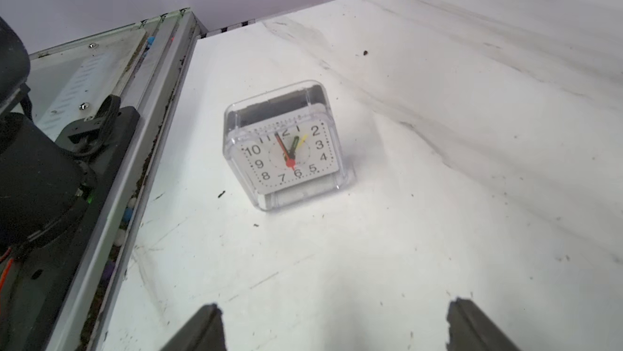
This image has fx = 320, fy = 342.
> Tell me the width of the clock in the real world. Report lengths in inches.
Around 2.3 in, I'd say.
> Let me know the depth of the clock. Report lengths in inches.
About 6.6 in.
